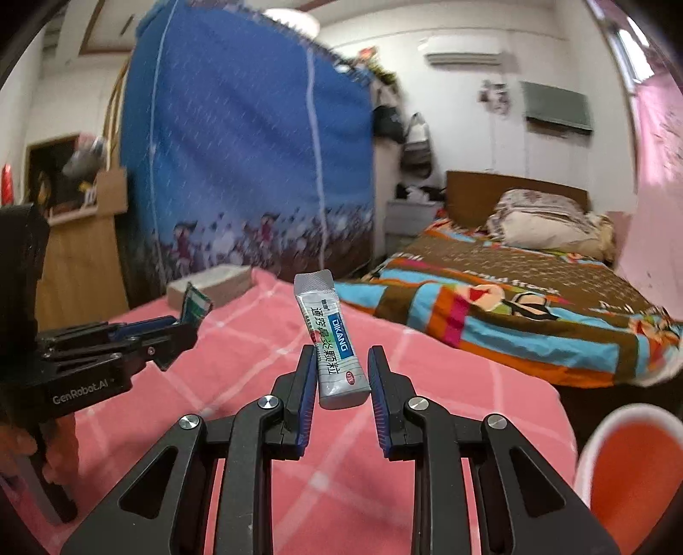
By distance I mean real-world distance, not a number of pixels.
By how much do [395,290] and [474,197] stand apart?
196.4cm

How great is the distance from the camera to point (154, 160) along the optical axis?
586 millimetres

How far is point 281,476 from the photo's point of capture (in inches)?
4.86

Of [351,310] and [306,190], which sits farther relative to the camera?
[306,190]

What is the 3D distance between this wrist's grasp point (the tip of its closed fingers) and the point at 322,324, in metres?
0.019

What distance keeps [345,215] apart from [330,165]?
30.9 centimetres

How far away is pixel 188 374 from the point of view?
0.213 meters

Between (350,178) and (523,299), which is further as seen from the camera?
(350,178)

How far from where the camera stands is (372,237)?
1927mm

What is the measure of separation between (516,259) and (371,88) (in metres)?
1.577

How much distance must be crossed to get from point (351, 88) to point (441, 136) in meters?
1.187

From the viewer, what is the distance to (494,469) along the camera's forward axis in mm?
47

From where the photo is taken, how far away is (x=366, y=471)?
0.130m

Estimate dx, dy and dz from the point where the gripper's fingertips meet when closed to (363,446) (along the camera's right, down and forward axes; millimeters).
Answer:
(15, 68, 18)

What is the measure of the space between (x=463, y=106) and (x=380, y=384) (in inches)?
107.60

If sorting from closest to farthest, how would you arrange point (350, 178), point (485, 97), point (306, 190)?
point (306, 190) < point (350, 178) < point (485, 97)

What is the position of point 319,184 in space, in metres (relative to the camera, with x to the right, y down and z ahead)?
(-0.094, -0.484, 1.204)

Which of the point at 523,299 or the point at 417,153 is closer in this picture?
the point at 523,299

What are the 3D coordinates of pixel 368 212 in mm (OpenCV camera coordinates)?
(202, -487, 1722)

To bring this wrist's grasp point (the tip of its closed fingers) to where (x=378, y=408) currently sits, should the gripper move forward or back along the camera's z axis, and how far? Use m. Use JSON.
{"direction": "back", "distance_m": 0.045}

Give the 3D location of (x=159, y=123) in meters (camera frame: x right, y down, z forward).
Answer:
(-0.547, -0.494, 0.549)

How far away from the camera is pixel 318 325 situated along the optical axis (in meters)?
0.129

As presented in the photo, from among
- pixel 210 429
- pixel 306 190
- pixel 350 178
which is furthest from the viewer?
pixel 350 178

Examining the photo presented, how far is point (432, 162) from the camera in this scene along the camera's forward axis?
218.8cm

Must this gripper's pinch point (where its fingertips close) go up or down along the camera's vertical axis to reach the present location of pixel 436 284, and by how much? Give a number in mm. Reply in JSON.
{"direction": "up", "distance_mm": 37}

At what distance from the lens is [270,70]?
81.6cm

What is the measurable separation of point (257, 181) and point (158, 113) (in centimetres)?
46.8
